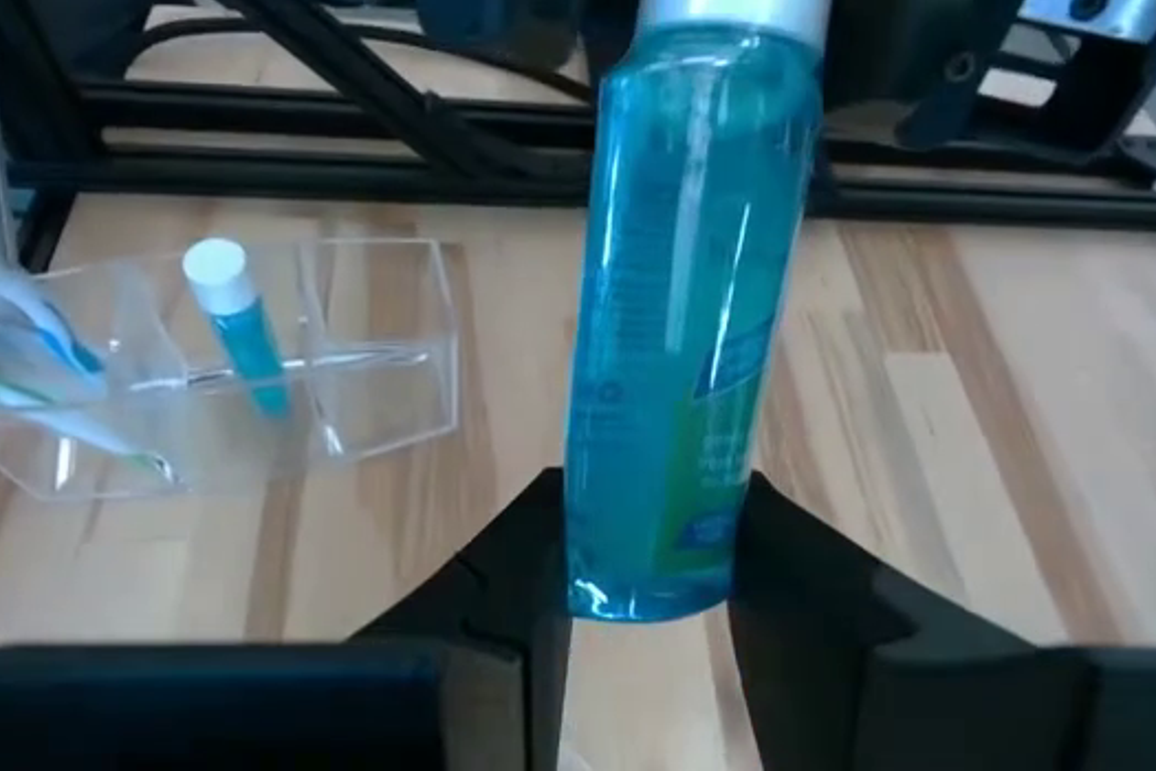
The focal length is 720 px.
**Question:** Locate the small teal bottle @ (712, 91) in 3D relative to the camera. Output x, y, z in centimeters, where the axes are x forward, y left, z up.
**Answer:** (7.1, -1.4, 2.9)

